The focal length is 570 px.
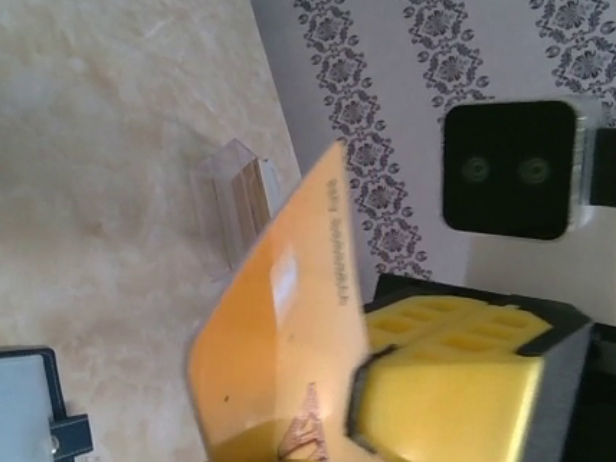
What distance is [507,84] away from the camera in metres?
0.694

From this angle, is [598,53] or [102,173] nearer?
[102,173]

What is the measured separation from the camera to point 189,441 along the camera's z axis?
395 mm

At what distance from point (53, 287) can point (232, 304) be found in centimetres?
29.7

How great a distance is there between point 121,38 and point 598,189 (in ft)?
1.383

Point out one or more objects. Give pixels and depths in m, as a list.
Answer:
- single orange card [275, 305]: 0.085 m

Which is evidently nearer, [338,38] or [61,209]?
[61,209]

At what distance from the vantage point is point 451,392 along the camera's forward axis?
0.381 feet

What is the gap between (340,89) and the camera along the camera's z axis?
2.560 ft

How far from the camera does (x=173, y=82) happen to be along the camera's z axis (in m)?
0.532

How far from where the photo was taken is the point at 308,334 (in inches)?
3.72

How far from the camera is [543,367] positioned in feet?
0.400

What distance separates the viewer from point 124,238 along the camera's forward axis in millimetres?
405

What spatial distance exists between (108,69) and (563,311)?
40.3 centimetres

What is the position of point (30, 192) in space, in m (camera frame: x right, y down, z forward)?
(-0.173, -0.025, 0.342)

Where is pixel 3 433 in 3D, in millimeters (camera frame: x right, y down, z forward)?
(-152, 101, 262)

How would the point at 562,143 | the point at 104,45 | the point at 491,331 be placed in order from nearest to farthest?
the point at 491,331 → the point at 562,143 → the point at 104,45

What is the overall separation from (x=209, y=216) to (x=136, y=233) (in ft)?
0.347
